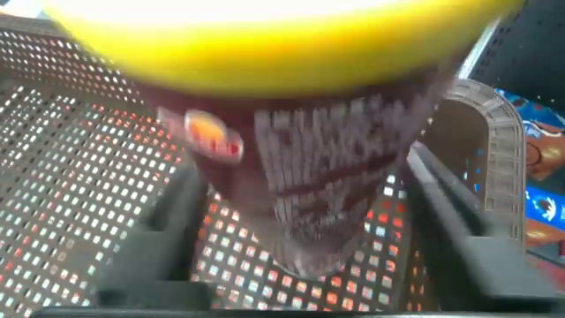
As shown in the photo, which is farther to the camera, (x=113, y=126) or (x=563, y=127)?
(x=563, y=127)

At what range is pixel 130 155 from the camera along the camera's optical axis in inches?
11.01

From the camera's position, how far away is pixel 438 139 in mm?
200

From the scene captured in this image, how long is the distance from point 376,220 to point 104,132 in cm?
27.9

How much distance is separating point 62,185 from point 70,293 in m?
0.104

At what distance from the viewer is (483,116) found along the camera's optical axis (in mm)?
167

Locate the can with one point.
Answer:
(318,176)

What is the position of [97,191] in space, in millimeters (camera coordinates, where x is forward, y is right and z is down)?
(265, -171, 26)

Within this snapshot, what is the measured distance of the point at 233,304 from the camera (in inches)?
7.98

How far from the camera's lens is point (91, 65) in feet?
0.895

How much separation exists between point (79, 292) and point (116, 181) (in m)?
0.095

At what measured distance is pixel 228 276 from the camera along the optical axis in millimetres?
212

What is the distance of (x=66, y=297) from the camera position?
0.222 meters

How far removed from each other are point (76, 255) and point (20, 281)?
0.046 meters

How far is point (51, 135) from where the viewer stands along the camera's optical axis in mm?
303

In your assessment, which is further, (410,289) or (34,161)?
(34,161)

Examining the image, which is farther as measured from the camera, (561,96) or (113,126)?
(561,96)

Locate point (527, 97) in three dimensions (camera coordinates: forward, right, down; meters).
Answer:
(0.450, 0.389, -0.104)
